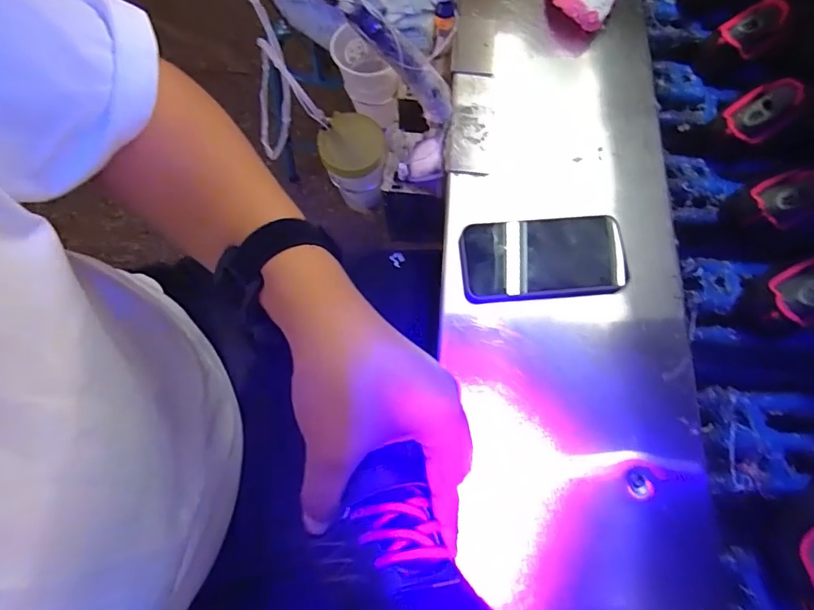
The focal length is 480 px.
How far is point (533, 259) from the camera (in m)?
0.47
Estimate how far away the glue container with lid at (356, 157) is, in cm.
60.1
